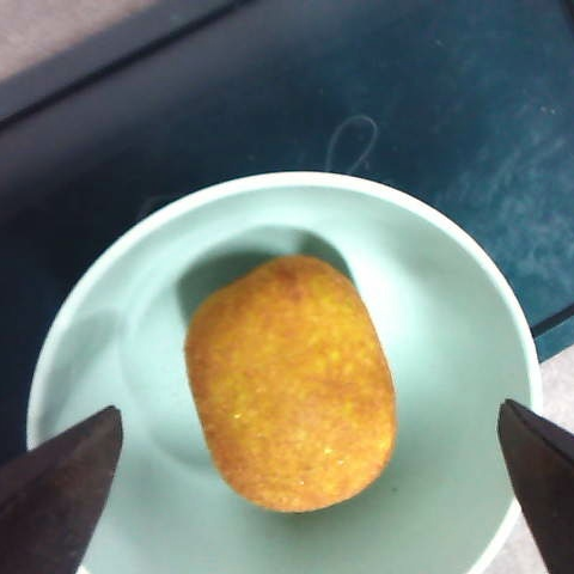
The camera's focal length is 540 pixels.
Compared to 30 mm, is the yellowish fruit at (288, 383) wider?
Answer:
yes
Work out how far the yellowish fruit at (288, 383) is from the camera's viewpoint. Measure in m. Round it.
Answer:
0.14 m.
